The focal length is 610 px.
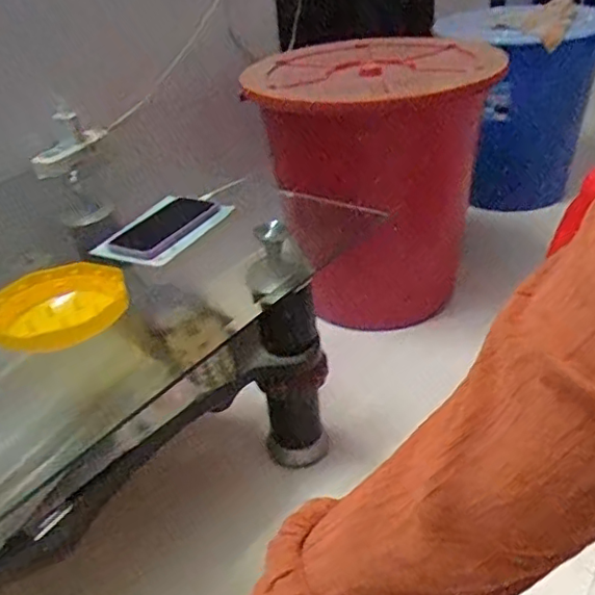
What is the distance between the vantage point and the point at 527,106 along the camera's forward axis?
167.5 centimetres

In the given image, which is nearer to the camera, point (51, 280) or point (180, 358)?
point (51, 280)

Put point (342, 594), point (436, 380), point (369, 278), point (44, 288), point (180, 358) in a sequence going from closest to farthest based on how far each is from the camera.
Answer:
point (342, 594) → point (44, 288) → point (180, 358) → point (369, 278) → point (436, 380)

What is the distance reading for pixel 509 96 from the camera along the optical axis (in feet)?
5.35

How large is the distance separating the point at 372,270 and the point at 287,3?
711 mm

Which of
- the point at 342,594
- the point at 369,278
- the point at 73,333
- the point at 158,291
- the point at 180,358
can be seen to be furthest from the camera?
the point at 369,278

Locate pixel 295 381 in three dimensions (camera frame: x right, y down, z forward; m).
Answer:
(-0.002, 0.131, 0.948)

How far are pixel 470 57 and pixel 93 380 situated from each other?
1181mm

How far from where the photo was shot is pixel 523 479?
23.3cm

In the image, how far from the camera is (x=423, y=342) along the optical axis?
5.544ft

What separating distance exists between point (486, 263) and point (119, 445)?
1.25 meters

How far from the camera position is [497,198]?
1.68 m

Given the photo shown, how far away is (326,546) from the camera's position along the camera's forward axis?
0.30m

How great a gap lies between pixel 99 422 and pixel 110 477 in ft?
0.24

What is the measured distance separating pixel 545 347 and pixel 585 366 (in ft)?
0.05

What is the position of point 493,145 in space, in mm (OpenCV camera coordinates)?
(532, -413, 1643)

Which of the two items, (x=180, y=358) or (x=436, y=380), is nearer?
(x=180, y=358)

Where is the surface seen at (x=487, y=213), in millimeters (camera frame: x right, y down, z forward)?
(521, -230, 1661)

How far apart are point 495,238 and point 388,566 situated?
154.3 cm

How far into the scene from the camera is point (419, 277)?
1.38 m

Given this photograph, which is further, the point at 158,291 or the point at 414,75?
the point at 414,75

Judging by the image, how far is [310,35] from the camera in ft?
5.07

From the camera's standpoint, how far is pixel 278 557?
0.33 metres
